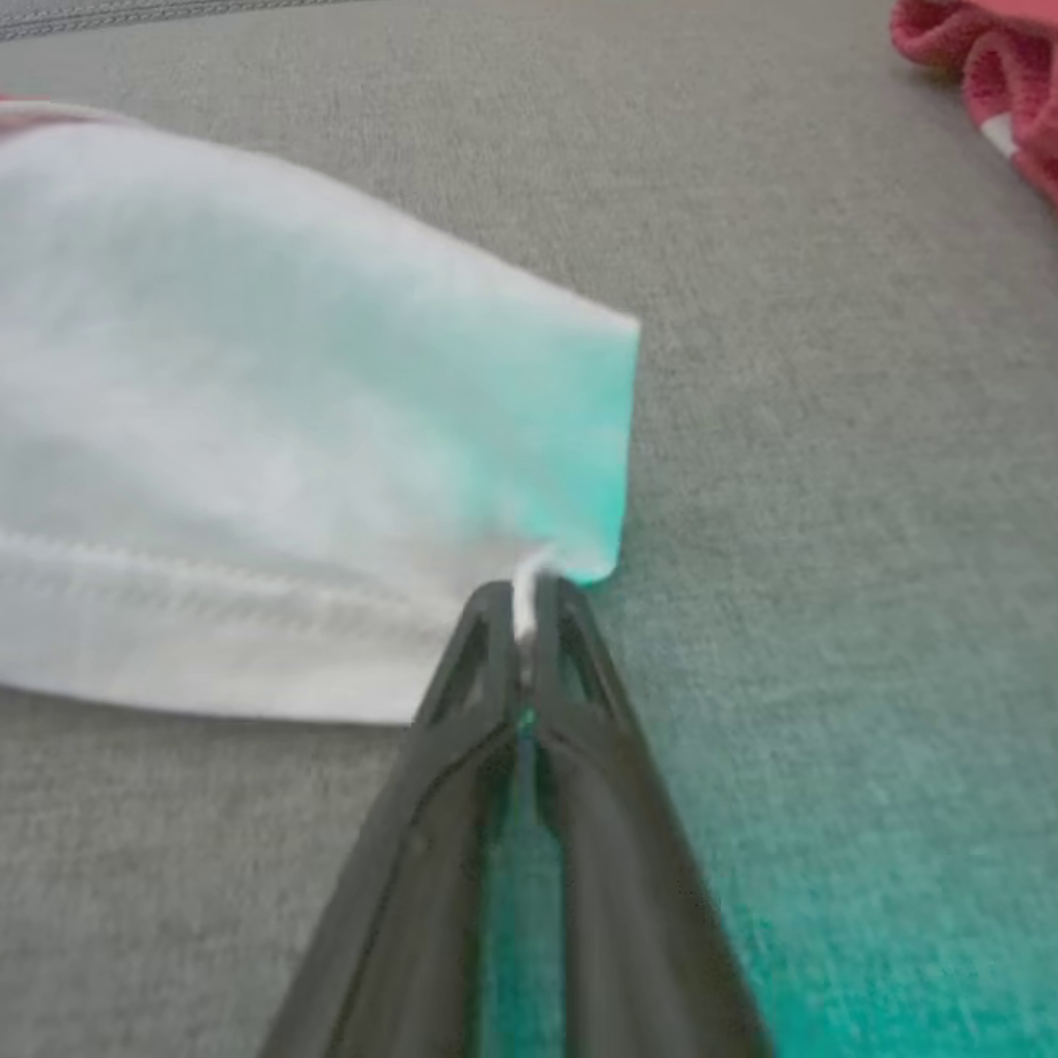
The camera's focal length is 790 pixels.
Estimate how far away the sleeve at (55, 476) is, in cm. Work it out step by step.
Real size ≈ 7.6 cm
Endpoints: (22, 686), (113, 114)
Size in the image = √((113 − 22)² + (686 − 114)²) = 579 px
Distance from the camera = focal length × real size / size in the image = 790 × 7.6 / 579 = 10.4 cm
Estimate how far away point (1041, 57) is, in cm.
15.0
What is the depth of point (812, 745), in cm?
9.0
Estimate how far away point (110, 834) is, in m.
0.09
